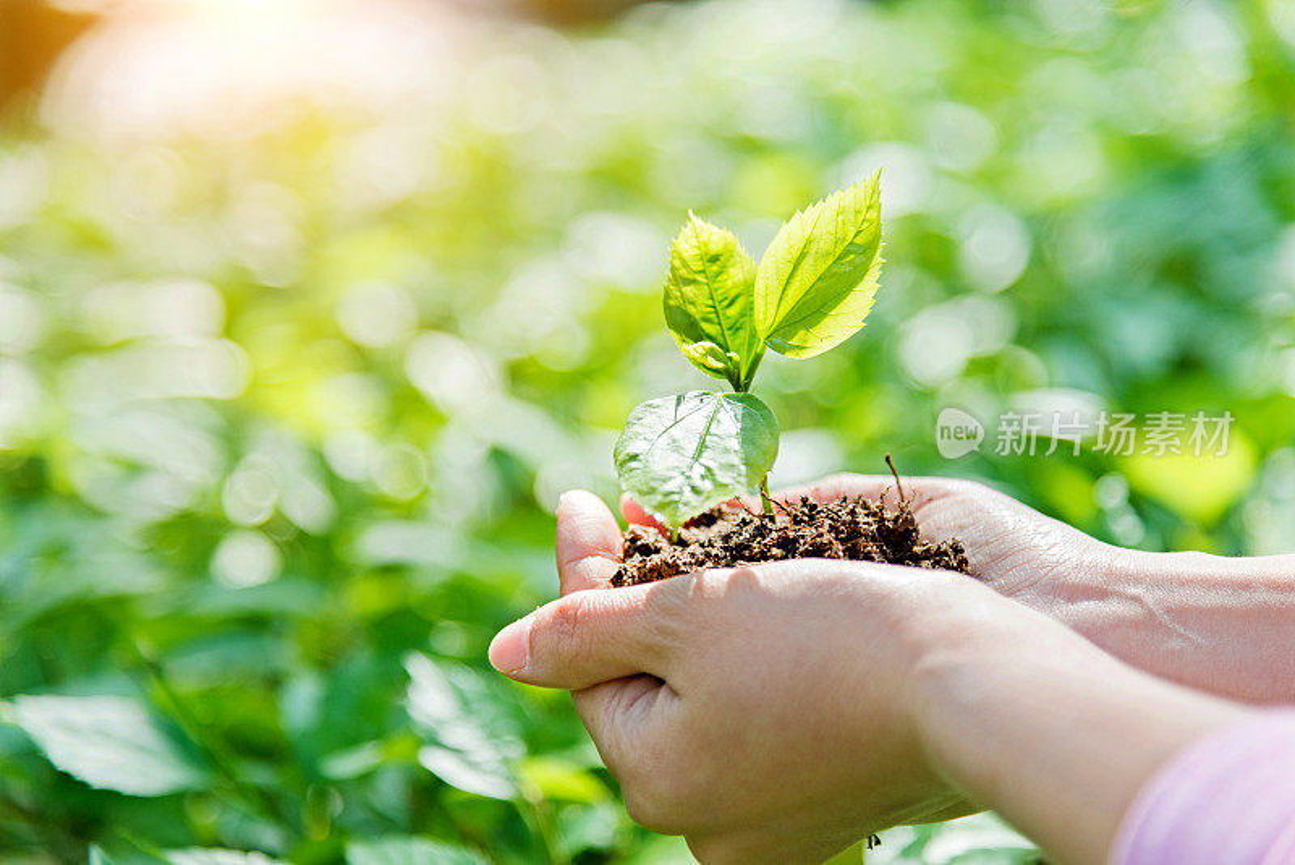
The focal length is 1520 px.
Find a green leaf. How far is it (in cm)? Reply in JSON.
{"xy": [107, 744], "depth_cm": 55.6}
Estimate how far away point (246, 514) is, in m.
0.725
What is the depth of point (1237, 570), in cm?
51.9
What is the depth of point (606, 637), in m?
0.460
